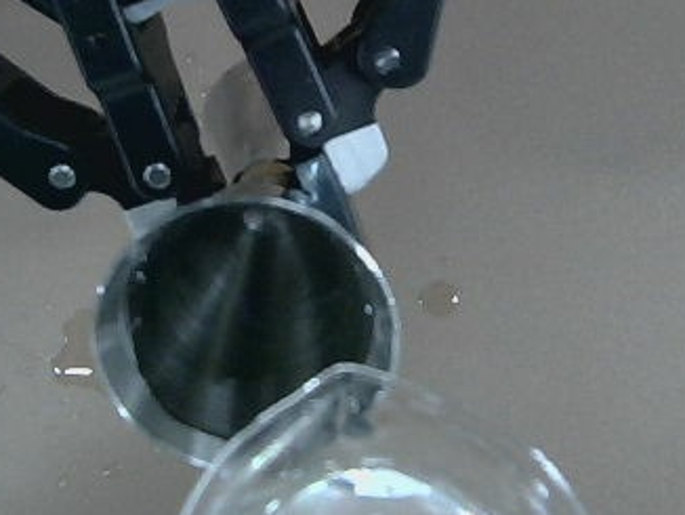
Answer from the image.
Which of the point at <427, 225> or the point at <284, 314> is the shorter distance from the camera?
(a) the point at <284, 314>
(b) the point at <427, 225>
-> a
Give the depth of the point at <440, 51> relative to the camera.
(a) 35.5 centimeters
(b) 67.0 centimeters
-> a
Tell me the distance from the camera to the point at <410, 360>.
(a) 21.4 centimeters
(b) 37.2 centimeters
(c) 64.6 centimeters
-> b
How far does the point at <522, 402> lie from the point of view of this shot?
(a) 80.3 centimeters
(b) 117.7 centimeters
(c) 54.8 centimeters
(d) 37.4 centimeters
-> d
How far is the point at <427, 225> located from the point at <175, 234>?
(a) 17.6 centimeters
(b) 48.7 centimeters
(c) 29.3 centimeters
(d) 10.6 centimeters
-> a
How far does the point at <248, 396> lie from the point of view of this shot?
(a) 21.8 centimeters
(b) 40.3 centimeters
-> a
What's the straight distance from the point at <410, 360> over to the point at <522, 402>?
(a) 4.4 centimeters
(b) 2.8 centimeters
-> a
